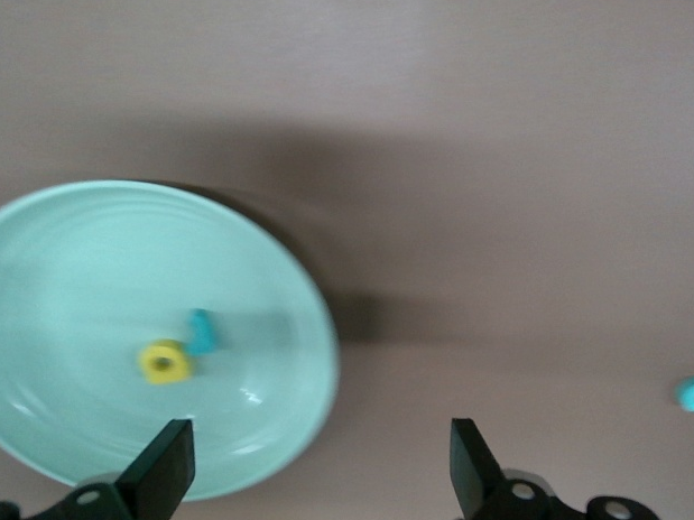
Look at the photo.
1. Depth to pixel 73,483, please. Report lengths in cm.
Its depth is about 25.3 cm.
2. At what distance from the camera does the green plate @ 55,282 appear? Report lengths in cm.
The green plate @ 55,282 sits about 22.9 cm away.
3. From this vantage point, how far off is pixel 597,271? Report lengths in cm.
Roughly 25.5 cm.
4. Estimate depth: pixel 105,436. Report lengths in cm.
Close to 26.5 cm.
